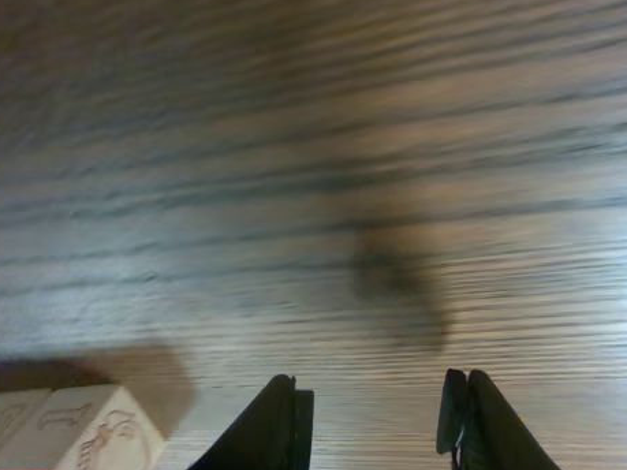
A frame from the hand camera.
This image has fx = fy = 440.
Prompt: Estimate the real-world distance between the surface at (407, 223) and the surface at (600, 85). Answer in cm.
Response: 4.2 cm

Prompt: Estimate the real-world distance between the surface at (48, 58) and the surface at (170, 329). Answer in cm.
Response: 7.2 cm

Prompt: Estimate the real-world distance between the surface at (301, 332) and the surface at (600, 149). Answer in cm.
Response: 7.8 cm

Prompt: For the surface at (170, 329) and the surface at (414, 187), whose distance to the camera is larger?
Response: The surface at (170, 329)

